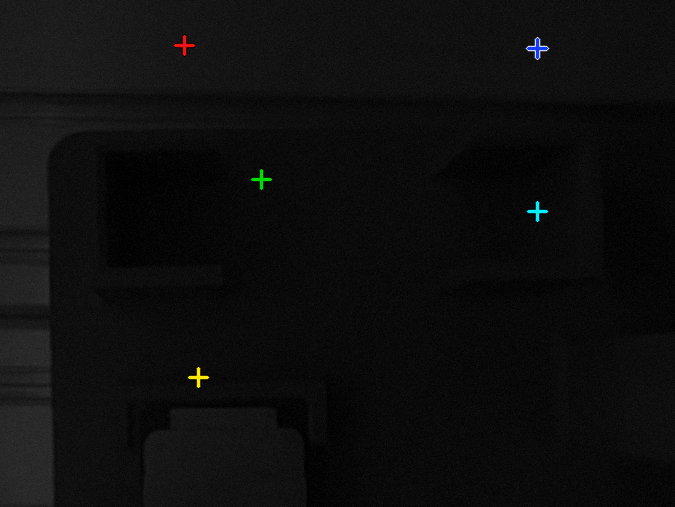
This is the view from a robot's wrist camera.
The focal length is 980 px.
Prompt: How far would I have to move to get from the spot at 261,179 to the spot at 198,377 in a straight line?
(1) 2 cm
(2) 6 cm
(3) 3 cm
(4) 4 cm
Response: (2) 6 cm

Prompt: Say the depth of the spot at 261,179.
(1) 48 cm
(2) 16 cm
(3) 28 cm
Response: (3) 28 cm

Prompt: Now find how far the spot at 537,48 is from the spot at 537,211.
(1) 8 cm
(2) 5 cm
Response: (2) 5 cm

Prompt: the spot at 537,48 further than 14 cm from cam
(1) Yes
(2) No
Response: (1) Yes

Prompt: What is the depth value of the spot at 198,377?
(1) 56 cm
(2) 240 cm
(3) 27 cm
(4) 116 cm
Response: (3) 27 cm

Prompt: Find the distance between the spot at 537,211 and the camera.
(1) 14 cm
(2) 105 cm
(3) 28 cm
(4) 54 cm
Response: (3) 28 cm

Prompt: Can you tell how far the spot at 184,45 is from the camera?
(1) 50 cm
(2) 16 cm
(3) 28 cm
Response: (3) 28 cm

